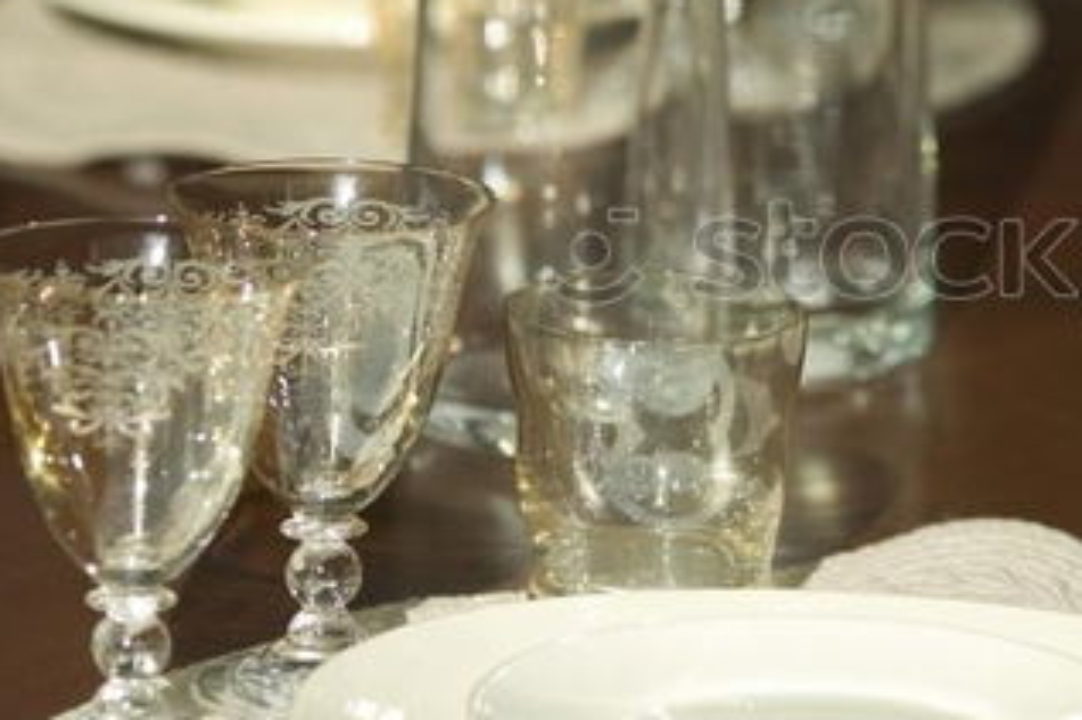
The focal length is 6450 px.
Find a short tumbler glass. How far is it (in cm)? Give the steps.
Pixel: (653, 431)
Edge pixels: (629, 588), (674, 278)
Size in the image = sqrt((674 - 629)^2 + (588 - 278)^2) = 313 px
Actual size ≈ 8.7 cm
Depth = focal length * actual size / size in the image = 6450 * 8.7 / 313 = 179.3 cm
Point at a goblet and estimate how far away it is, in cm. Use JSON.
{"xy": [131, 472], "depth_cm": 165.3}
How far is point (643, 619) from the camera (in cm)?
170.5
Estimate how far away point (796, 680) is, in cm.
168.0
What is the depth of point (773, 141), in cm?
212.1
